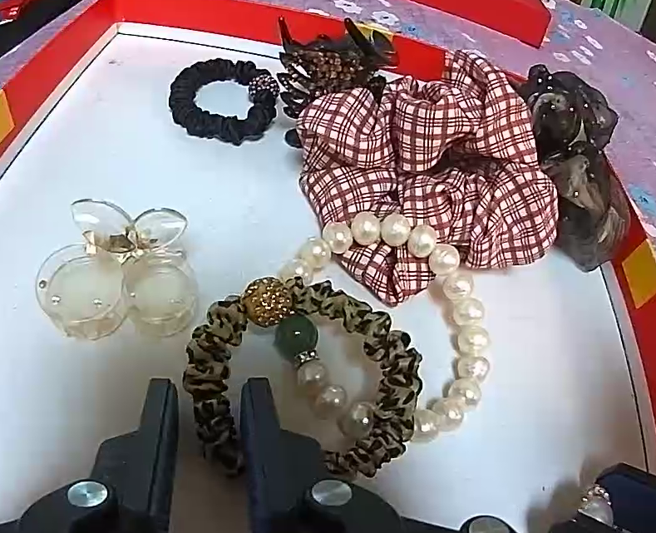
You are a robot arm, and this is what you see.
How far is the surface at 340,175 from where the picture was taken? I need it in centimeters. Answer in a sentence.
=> I'd say 17.1 centimetres.
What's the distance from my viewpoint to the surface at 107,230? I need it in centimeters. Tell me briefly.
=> Maybe 12.9 centimetres.
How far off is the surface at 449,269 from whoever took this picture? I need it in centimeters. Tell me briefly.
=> Estimated at 15.5 centimetres.
